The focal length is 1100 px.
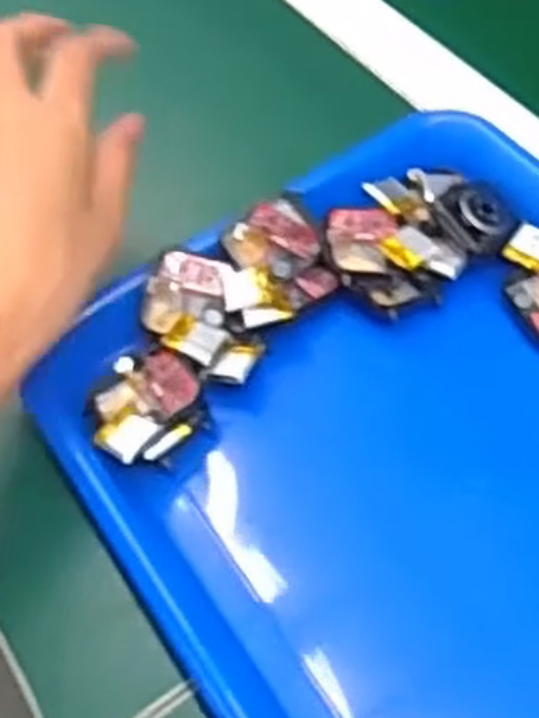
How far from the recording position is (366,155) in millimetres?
527

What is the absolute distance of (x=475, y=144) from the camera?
514 mm

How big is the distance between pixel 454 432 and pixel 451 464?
0.044 feet

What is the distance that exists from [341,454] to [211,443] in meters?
0.056

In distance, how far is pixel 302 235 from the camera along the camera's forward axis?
500mm

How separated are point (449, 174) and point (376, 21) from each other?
149mm

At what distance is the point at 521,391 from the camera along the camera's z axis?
473 mm

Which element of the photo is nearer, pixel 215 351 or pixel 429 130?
pixel 215 351

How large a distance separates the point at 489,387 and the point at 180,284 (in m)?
0.143

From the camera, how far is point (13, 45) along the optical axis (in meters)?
0.472

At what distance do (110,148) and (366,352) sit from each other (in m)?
0.144

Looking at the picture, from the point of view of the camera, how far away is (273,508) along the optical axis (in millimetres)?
471

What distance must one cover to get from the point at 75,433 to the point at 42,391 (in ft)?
0.072

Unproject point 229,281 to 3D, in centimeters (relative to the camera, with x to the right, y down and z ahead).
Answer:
(-1.7, -3.4, 48.1)

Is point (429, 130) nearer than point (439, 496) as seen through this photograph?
No

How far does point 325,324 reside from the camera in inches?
19.06

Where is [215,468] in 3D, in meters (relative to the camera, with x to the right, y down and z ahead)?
(-0.022, 0.044, 0.466)

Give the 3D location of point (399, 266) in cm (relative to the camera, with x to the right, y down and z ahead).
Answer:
(5.7, -4.1, 48.1)

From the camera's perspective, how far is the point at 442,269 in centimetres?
48.3

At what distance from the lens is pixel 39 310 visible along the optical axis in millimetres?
433
